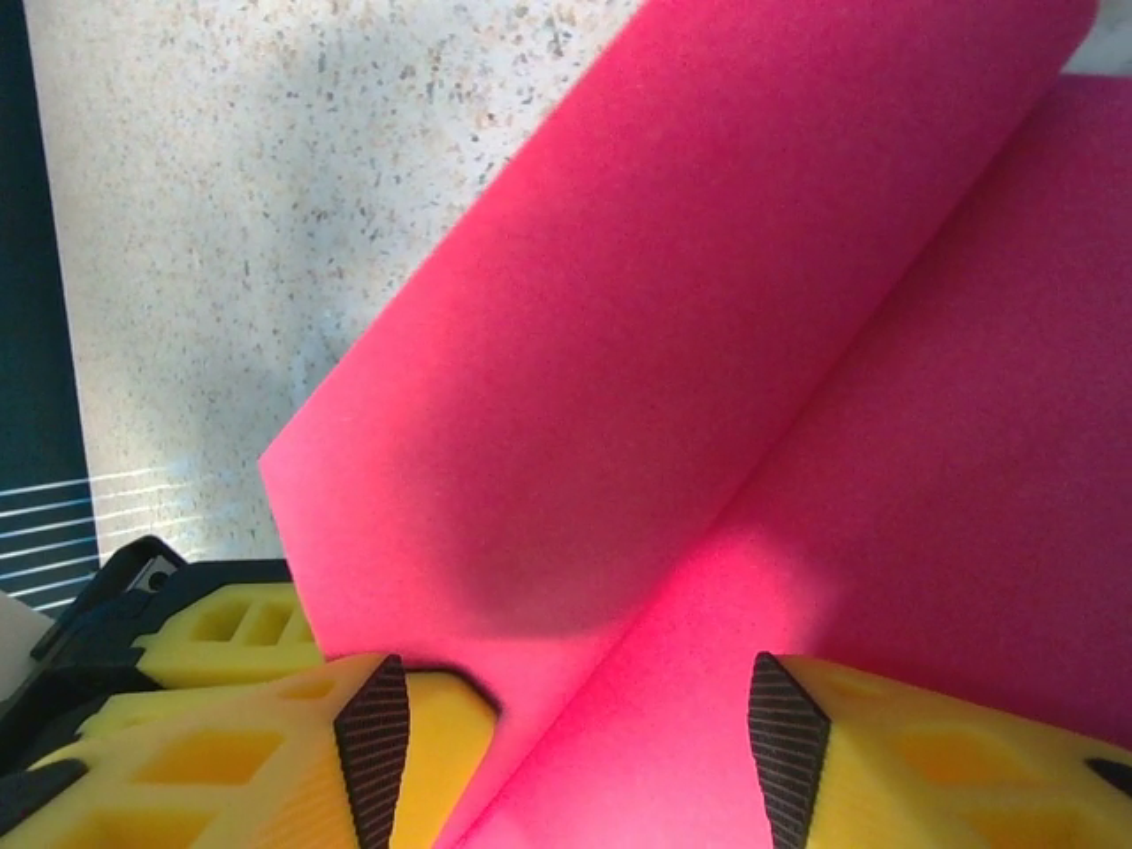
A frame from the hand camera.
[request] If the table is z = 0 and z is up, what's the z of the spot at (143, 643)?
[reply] Its height is 6.6 centimeters.
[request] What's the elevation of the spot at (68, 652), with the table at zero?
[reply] It's 7.6 centimeters up.
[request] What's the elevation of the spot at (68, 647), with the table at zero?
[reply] Its height is 7.6 centimeters.
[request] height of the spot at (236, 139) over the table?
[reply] Its height is 0.0 centimeters.
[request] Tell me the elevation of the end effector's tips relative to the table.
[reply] The drop is 3.0 centimeters.
